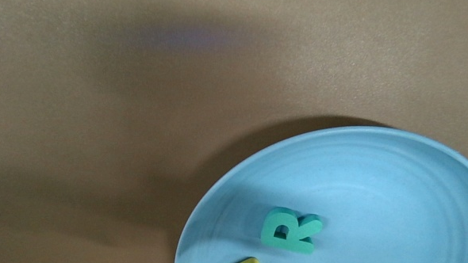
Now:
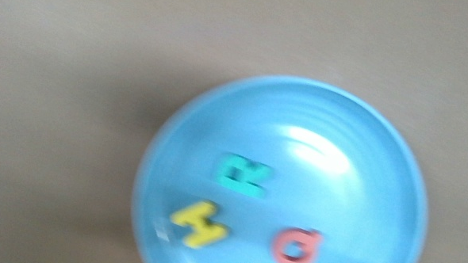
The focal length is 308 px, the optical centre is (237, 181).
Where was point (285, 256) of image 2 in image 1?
out of view
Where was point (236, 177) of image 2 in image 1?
[282, 234]
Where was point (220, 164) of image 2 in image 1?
[263, 220]
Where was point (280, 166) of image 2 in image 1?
[333, 214]
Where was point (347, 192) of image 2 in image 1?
[412, 233]
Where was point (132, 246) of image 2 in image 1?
out of view
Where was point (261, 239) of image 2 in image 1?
out of view
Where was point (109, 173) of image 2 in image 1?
[132, 240]
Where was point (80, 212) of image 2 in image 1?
out of view
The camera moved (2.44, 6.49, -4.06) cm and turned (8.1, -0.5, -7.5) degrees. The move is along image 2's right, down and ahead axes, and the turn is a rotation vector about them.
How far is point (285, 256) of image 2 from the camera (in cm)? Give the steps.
In image 1: out of view, so can't triangulate
Depth ≈ 23.2 cm
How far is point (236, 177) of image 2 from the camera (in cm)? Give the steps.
In image 1: (282, 234)
Lens distortion: small
Without the rotation = (282, 234) rotated by (-8.1, 0.5, 7.5) degrees = (276, 286)
Parallax in y = 286 - 177 = 109 px
Pixels from centre = 286 - 181 = 105 px
Depth = (focal length * move down - pixels from centre * move ahead) / parallax = (308 * 6.49 - 105 * (-4.06)) / 109 = (1998.92 - (-426.3)) / 109 = 2425.22 / 109 = 22.2 cm
